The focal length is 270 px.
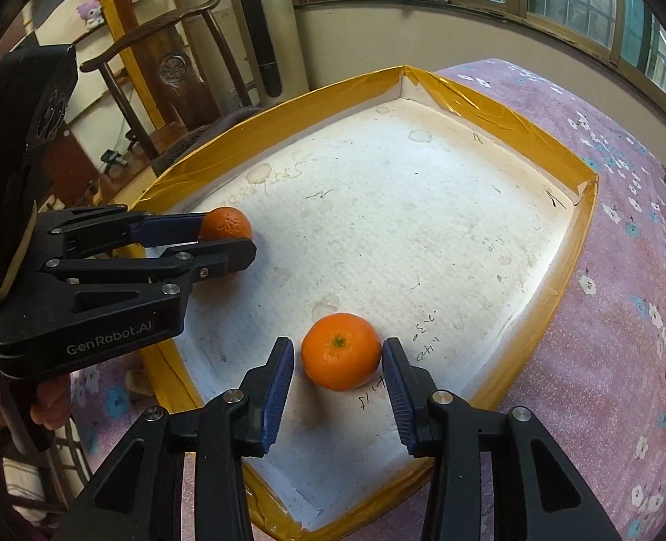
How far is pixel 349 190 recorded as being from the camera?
0.188 metres

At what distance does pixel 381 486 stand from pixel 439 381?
5.9cm

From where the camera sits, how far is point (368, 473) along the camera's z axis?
0.101m

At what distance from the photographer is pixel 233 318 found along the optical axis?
0.484ft

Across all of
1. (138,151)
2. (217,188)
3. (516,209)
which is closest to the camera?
(516,209)

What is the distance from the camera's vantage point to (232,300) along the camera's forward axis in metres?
0.153

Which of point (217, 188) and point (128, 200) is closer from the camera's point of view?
point (217, 188)

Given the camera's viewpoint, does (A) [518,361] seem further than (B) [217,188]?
No

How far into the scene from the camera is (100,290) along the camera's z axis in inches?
2.67

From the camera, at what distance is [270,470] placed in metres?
0.105

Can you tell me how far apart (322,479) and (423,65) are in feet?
5.139

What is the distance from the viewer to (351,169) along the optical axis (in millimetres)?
200

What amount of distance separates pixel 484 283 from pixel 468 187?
0.081m

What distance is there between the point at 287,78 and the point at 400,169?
68.38 inches

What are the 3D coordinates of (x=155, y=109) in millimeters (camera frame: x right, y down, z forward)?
(-1139, -1036, 1250)

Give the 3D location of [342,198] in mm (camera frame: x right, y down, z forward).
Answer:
(7, -50, 185)

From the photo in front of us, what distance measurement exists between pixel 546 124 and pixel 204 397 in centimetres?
45.7

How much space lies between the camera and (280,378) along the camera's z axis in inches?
3.59

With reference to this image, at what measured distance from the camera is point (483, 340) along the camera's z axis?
5.01 inches

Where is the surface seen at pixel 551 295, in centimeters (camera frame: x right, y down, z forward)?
(10.5, 1.2, 10.0)

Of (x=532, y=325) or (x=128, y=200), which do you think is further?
(x=128, y=200)

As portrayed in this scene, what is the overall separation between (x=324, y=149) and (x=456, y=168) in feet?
0.361

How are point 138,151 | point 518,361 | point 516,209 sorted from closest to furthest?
point 518,361, point 516,209, point 138,151
